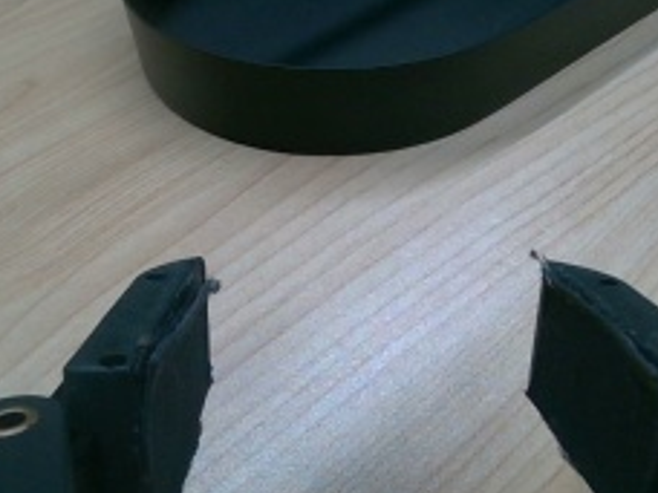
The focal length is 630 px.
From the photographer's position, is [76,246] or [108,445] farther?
[76,246]

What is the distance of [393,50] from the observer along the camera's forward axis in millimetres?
228

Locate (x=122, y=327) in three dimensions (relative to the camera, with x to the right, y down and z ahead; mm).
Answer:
(-26, 10, 78)

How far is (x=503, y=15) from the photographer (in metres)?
0.24

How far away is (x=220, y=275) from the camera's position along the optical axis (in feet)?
0.54

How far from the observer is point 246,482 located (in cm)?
12.9

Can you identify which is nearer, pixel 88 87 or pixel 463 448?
pixel 463 448

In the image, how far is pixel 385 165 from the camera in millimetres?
192

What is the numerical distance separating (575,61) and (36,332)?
196mm

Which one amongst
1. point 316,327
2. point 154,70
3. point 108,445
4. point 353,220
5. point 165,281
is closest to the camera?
point 108,445

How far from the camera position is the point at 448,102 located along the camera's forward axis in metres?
0.19

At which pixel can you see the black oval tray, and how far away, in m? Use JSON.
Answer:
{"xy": [393, 67], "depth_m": 0.176}

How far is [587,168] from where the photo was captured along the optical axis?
0.19m

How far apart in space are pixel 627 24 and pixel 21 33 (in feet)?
0.77

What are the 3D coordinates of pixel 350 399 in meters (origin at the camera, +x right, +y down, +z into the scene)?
(0.005, 0.035, 0.141)

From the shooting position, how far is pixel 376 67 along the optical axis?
17.6 centimetres

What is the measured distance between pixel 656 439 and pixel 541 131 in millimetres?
146

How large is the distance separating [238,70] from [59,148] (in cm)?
6.8
